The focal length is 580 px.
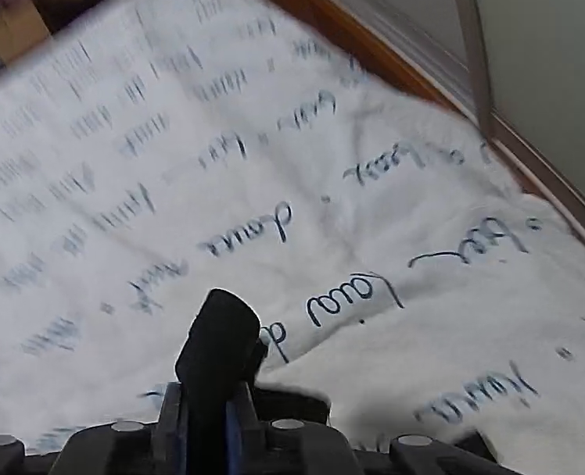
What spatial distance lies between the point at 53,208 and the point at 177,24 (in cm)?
21.1

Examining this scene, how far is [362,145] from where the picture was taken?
0.982 feet

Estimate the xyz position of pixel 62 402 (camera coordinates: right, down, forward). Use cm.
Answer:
(-11.1, 8.1, 26.2)

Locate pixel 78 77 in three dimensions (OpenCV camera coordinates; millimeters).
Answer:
(-190, -148, 491)

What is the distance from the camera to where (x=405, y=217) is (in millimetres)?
262

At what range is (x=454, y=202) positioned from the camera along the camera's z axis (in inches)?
10.21

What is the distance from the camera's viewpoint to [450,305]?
229mm

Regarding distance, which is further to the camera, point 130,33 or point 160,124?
point 130,33

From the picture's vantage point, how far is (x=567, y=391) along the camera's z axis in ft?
0.640

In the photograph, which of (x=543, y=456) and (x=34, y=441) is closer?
(x=543, y=456)

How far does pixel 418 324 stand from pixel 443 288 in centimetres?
1.9

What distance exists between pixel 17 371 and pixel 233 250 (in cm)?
13.6

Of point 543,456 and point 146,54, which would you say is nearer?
point 543,456

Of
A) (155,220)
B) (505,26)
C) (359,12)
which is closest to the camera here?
(155,220)

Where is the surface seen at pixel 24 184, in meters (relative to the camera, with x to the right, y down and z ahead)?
(-0.200, -0.042, 0.407)

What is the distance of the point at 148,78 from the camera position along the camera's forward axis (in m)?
0.436

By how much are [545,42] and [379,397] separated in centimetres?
55.8

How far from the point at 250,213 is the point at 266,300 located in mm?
55

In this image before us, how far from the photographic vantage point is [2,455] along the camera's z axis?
0.247 ft

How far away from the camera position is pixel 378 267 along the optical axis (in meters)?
0.251

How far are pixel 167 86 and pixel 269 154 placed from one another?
5.49 inches

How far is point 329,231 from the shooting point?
27.2 centimetres

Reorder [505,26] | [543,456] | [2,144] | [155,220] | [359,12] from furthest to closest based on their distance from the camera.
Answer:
[359,12] > [505,26] > [2,144] > [155,220] > [543,456]
